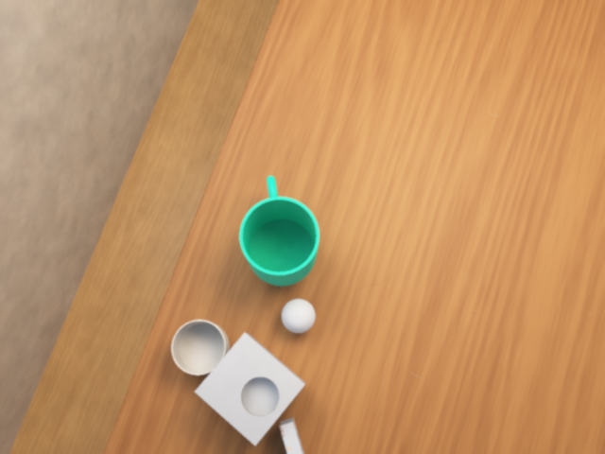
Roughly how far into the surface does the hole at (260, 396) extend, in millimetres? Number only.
16
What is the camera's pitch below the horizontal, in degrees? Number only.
78
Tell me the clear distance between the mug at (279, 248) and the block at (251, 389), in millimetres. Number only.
66
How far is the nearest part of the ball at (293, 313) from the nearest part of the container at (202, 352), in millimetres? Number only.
68
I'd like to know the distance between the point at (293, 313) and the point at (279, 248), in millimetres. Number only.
91
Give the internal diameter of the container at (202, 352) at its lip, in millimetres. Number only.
59
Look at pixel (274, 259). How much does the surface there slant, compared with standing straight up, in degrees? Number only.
90
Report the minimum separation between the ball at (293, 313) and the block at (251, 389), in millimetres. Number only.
34
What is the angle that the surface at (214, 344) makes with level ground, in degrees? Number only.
0
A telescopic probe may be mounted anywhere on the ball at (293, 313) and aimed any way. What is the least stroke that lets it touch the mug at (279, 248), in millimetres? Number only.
21
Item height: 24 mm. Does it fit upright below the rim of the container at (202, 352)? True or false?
True
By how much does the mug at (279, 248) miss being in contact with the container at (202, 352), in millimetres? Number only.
76
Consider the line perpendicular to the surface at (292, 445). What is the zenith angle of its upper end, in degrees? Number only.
0
